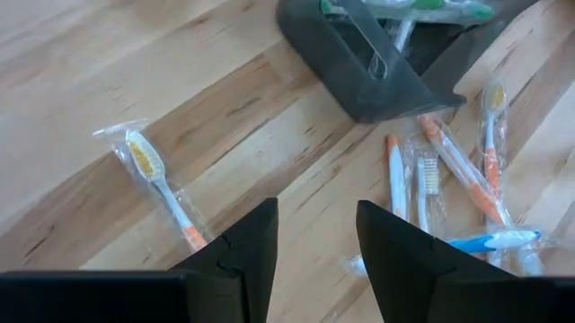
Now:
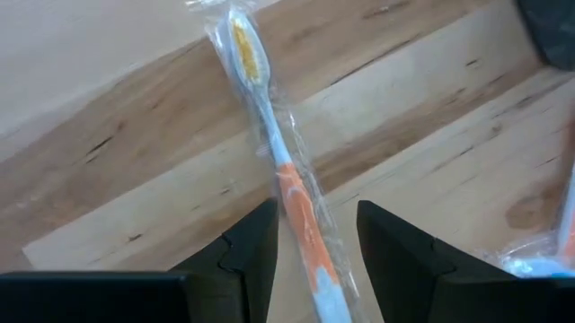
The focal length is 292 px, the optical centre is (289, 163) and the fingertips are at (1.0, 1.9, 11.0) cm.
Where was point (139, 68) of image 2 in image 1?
[62, 182]
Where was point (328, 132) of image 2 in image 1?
[217, 197]
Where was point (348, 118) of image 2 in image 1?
[230, 185]
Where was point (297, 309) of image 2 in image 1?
out of view
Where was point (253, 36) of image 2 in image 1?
[147, 146]
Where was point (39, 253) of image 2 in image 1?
out of view
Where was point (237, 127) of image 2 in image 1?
[147, 209]
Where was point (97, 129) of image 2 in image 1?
[32, 235]
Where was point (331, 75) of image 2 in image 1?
[212, 158]
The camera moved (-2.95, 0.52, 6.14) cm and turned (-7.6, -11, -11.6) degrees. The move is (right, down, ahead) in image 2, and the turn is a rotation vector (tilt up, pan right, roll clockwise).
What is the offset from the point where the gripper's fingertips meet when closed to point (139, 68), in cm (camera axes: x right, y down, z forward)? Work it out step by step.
Same point in image 1: (62, 182)
Lens distortion: small
Without the rotation = (62, 182) rotated by (7.6, 11, 11.6) degrees = (144, 107)
Disparity in y = 107 − 68 = 39 px
Pixels from centre = 107 − 163 = -56 px
Depth = (focal length × move down − pixels from centre × move ahead) ÷ disparity = (292 × 0.52 − (-56) × 6.14) ÷ 39 = (151.84 − (-343.84)) ÷ 39 = 495.68 ÷ 39 = 12.7 cm
Right of the camera = (x − centre x) × depth ÷ focal length = (139 − 289) × 12.7 ÷ 292 = -6.5 cm
Down from the camera = (y − centre y) × depth ÷ focal length = (68 − 163) × 12.7 ÷ 292 = -4.1 cm
From the fingertips = (right, down, depth) − fingertips = (-6.5, -4.1, 12.7) − (1.0, 1.9, 11.0) = (-7.5, -6.0, 1.7) cm
If I closed now, would that point be between the fingertips? no
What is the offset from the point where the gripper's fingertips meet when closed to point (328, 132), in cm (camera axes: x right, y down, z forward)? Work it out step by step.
Same point in image 1: (217, 197)
Lens distortion: small
Without the rotation = (217, 197) rotated by (7.6, 11, 11.6) degrees = (273, 149)
Disparity in x = 273 − 328 = -55 px
Pixels from centre = 273 − 289 = -16 px
Depth = (focal length × move right − pixels from centre × move ahead) ÷ disparity = (292 × (-2.95) − (-16) × 6.14) ÷ (-55) = (-861.4 − (-98.24)) ÷ (-55) = -763.16 ÷ (-55) = 13.9 cm
Right of the camera = (x − centre x) × depth ÷ focal length = (328 − 289) × 13.9 ÷ 292 = 1.9 cm
Down from the camera = (y − centre y) × depth ÷ focal length = (132 − 163) × 13.9 ÷ 292 = -1.5 cm
From the fingertips = (right, down, depth) − fingertips = (1.9, -1.5, 13.9) − (1.0, 1.9, 11.0) = (0.9, -3.4, 2.9) cm
If I closed now, would that point be between the fingertips? no
